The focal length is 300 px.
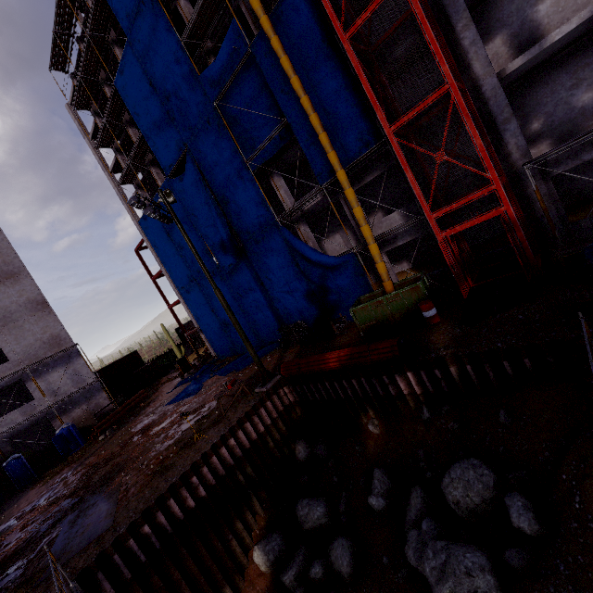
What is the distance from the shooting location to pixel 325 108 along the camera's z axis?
1455 centimetres

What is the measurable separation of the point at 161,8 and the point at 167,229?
14859 millimetres

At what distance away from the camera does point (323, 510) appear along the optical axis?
450 inches

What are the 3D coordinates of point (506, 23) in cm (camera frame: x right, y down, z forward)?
(989, -1286, 1397)

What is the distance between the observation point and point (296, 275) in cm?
2003

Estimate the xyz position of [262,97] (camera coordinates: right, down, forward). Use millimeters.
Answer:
(-1912, -11238, 16766)

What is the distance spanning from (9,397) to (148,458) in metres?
31.9

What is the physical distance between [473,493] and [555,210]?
11.8 m

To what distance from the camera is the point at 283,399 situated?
50.6 ft

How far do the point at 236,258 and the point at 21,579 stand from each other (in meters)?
18.2

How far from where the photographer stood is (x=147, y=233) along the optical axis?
95.6ft

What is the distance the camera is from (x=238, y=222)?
21.2m

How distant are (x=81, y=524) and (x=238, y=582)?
6.55 m

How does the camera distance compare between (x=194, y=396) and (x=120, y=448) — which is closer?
(x=120, y=448)

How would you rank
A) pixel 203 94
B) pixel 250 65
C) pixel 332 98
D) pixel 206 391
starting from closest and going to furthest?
pixel 332 98 → pixel 250 65 → pixel 203 94 → pixel 206 391

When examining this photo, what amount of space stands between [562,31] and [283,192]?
563 inches

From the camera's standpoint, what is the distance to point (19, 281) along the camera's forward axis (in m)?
28.1

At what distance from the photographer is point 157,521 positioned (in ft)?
34.1

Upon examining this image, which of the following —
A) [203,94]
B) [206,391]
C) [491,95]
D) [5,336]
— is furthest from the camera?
[5,336]

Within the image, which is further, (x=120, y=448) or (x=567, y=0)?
(x=120, y=448)

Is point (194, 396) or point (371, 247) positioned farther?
point (194, 396)

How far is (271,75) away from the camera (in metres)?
15.5

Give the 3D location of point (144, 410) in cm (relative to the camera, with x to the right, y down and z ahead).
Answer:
(-1357, 1019, 2641)
